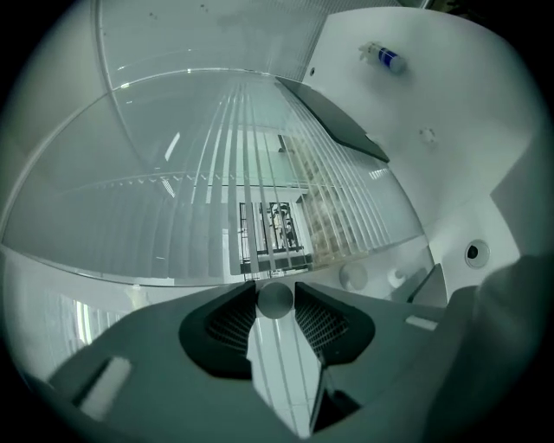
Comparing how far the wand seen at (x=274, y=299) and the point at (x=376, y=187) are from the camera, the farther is the point at (x=376, y=187).
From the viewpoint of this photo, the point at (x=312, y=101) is 35 centimetres away.
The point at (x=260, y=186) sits 18 centimetres from the camera.
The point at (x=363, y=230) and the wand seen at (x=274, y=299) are 17 centimetres apart.
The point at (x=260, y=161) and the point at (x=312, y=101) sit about 37 centimetres from each other.
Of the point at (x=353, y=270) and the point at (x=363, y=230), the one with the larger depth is the point at (x=363, y=230).
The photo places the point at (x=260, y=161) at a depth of 21 centimetres.
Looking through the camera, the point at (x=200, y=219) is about 14 centimetres away.
